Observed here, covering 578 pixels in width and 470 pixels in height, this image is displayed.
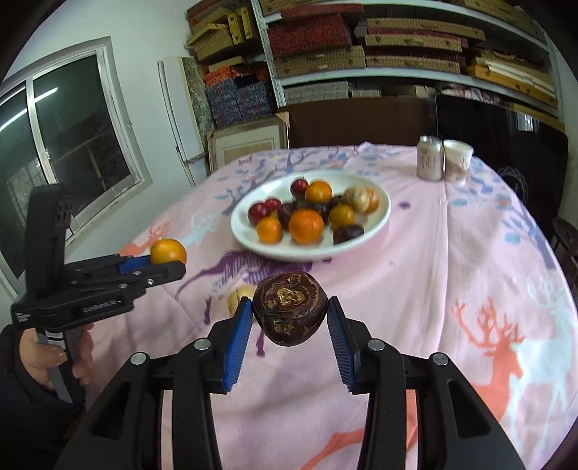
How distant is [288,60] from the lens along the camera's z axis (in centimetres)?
95.2

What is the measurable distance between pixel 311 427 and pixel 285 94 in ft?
4.891

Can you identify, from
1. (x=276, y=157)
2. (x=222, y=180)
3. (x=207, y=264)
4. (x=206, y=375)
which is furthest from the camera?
(x=276, y=157)

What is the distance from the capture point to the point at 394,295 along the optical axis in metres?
0.222

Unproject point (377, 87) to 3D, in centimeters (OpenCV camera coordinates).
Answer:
(51.5, -94.3, 99.7)

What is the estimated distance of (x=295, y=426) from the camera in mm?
138

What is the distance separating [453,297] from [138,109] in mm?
1641

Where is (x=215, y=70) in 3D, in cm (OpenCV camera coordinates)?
(-56.0, -131.0, 119.9)

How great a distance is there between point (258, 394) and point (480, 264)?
0.296 meters

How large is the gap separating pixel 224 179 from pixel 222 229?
27.2 cm

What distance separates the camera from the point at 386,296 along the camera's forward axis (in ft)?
0.738

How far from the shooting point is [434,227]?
0.290 m

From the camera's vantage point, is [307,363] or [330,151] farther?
[330,151]

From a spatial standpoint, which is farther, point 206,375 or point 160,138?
point 160,138

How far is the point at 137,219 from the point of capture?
113.7cm

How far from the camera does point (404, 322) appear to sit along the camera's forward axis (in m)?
0.193

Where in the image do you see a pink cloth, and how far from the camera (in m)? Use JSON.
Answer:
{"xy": [434, 271], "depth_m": 0.229}

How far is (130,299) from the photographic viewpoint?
12.4 cm
